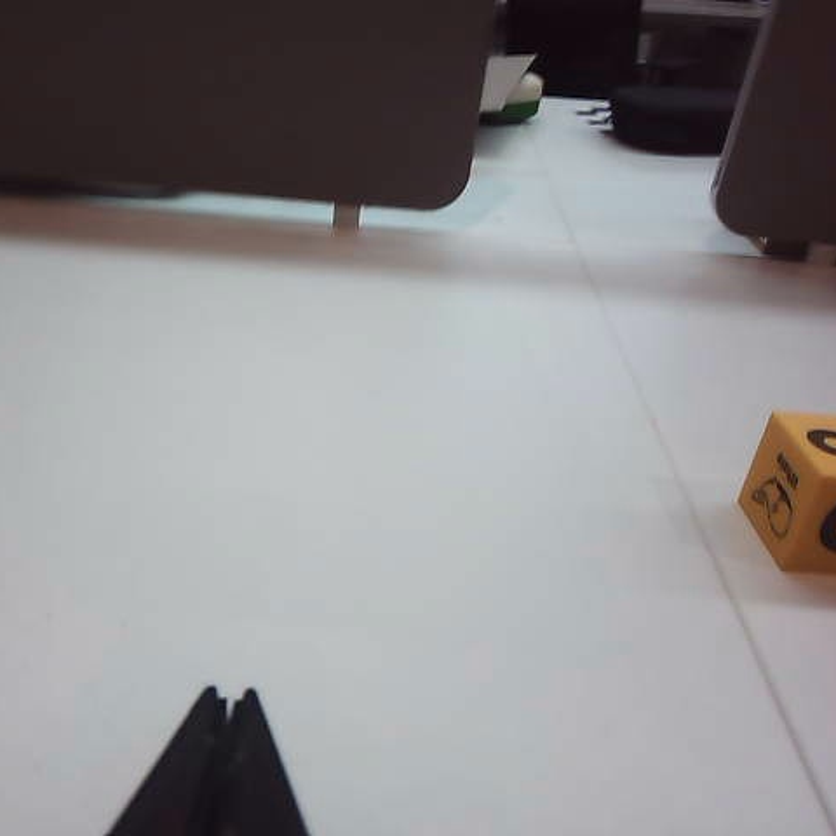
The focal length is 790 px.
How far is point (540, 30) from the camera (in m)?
2.98
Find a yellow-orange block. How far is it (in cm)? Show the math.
Pixel: (807, 490)
Edge pixels: (795, 411), (795, 572)
Span in the image = 572 - 411 = 161 px
Physical span: about 7.1 cm
Depth = focal length * physical span / span in the image = 790 * 7.1 / 161 = 34.8 cm
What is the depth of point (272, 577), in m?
0.33
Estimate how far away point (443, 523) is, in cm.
36.3
